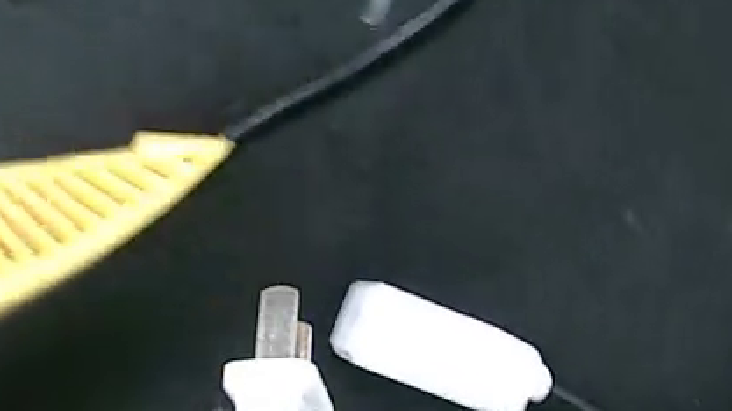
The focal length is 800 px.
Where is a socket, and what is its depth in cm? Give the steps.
Location: (443, 350)
Opposite edges: (340, 312), (548, 392)
Size in pixels = sqrt((548 - 340)^2 + (392 - 312)^2) = 223 px
Physical size ≈ 5.7 cm
Distance = focal length * physical size / size in pixels = 800 * 5.7 / 223 = 20.4 cm
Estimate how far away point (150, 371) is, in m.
0.22
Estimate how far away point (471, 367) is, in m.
0.19
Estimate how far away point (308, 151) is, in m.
0.22
